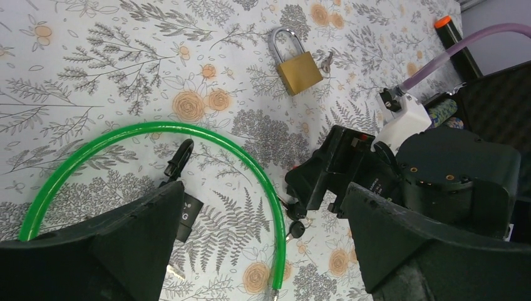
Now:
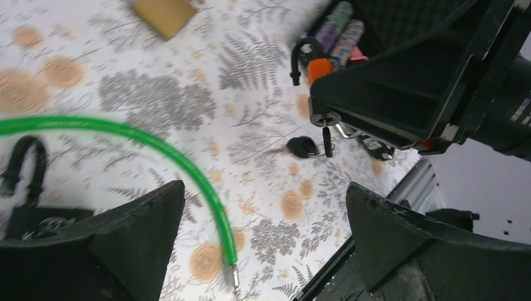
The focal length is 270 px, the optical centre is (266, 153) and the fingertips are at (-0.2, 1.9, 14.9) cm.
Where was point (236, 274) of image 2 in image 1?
[276, 298]
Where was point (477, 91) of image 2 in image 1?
out of view
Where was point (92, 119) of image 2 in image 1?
[223, 137]
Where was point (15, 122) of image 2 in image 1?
[181, 125]
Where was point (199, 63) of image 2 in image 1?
[308, 118]
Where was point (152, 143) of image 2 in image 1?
[253, 168]
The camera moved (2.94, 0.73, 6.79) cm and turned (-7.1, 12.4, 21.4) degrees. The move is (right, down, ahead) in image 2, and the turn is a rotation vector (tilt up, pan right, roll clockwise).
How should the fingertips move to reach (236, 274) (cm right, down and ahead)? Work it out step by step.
In image 1: (276, 298)
Lens distortion: small
Without the rotation = (276, 298) rotated by (7.1, -12.4, -21.4) degrees = (263, 255)
Shift in x = 263 - 236 = 27 px
Pixels from centre = 263 - 266 = -3 px
Depth = (focal length · move right - pixels from centre · move ahead) / shift = (270 · 2.94 - (-3) · 6.79) / 27 = (793.8 - (-20.37)) / 27 = 814.17 / 27 = 30.2 cm
Right of the camera = (x - centre x) · depth / focal length = (236 - 266) · 30.2 / 270 = -3.4 cm
Down from the camera = (y - centre y) · depth / focal length = (274 - 153) · 30.2 / 270 = 13.5 cm
Offset = (right, down, depth) - fingertips = (-3.4, 13.5, 30.2) - (-0.2, 1.9, 14.9) = (-3.2, 11.6, 15.3) cm
Would the fingertips close on that exact spot? no
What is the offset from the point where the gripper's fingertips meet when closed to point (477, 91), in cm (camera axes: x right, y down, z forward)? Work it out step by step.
In image 1: out of view, so can't triangulate
Estimated depth ≈ 15.0 cm
Right of the camera ≈ 11.9 cm
Down from the camera ≈ -3.5 cm
Offset = (right, down, depth) - fingertips = (11.9, -3.5, 15.0) - (-0.2, 1.9, 14.9) = (12.1, -5.4, 0.1) cm
Would the fingertips close on that exact spot? no
